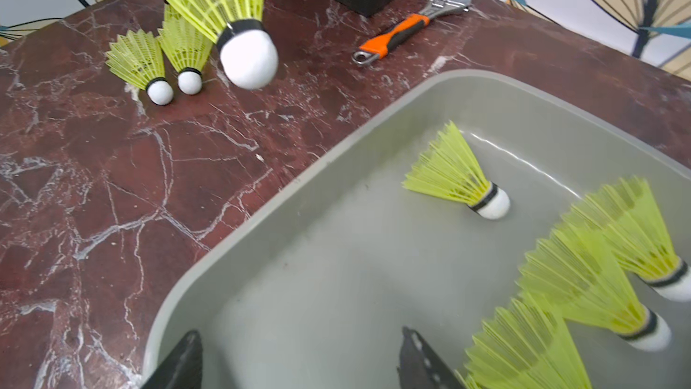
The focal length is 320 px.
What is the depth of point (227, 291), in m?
0.23
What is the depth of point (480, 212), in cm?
26.0
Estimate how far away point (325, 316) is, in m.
0.24
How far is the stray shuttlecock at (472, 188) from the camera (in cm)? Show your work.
Actual size ≈ 8.0 cm
Edge pixels: (425, 151), (504, 214)
Apparent size = √((504 - 425)² + (214 - 151)²) = 101 px
Depth = focal length × actual size / apparent size = 320 × 8.0 / 101 = 25.3 cm
